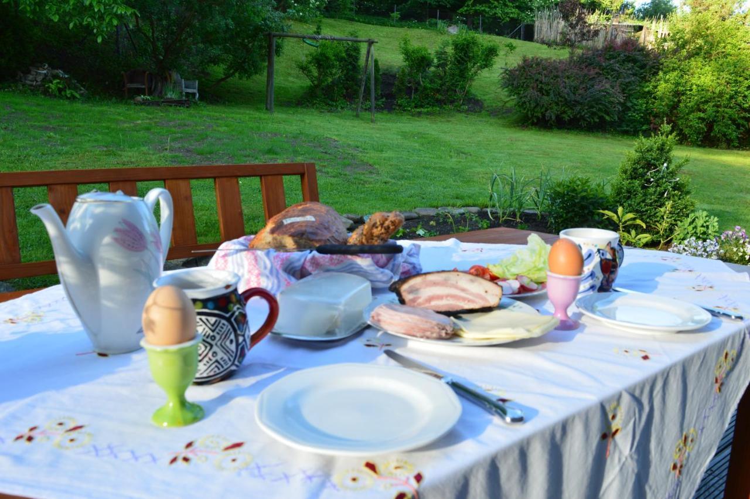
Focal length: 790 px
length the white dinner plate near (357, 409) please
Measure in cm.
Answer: Around 19.8 cm.
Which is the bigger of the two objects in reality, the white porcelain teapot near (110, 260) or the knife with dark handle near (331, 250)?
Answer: The knife with dark handle.
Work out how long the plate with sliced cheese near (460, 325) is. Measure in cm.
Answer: Around 22.5 cm.
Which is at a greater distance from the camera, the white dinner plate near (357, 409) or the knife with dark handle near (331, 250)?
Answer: The knife with dark handle.
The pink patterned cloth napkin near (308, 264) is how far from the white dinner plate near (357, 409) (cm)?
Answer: Around 38.2 cm.
